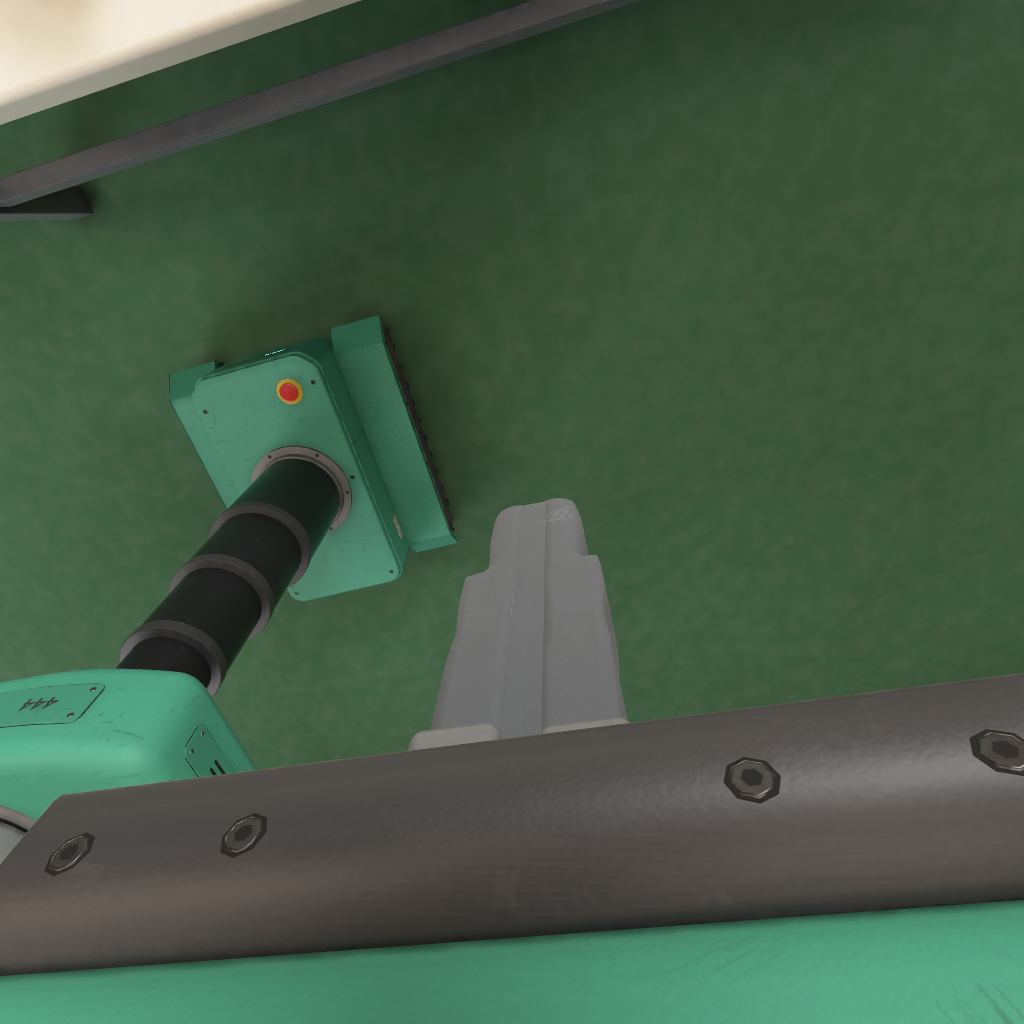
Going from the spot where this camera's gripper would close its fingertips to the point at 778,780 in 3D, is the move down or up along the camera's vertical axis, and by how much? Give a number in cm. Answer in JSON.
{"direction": "down", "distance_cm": 1.8}

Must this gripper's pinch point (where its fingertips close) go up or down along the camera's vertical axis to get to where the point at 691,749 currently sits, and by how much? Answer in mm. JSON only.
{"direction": "down", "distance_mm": 17}

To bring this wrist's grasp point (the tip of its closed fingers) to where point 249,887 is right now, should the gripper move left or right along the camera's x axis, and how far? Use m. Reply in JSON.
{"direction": "left", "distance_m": 0.032}

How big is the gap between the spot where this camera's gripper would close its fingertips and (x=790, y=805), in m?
0.104

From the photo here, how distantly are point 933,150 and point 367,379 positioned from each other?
1.172 meters

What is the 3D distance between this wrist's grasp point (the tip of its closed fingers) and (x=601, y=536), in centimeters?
138.9

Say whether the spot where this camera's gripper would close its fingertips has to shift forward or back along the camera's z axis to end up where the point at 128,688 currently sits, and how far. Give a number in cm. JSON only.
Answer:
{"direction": "forward", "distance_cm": 33.2}

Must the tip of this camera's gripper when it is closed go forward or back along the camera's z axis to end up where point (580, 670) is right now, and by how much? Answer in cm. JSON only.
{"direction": "back", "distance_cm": 6.2}

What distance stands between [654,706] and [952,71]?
1572 mm

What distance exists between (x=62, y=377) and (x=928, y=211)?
185.0 cm

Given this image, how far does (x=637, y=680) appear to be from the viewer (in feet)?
5.678

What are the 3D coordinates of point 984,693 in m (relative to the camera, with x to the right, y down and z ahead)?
(0.044, 0.017, 0.057)

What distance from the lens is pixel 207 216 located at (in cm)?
120.2

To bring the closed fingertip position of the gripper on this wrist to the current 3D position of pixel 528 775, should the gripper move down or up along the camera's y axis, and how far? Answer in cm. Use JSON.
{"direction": "down", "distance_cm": 2.0}

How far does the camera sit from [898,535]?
1522 mm

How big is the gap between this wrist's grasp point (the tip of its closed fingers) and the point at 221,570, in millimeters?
800

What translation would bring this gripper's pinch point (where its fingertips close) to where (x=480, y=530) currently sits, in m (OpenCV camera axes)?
(-0.086, 0.040, 1.363)

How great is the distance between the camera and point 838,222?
1.208 metres

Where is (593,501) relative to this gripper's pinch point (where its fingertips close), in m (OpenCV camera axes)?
(0.191, -0.032, 1.328)

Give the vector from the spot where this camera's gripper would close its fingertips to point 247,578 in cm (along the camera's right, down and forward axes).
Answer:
(-37.7, 8.7, 69.5)
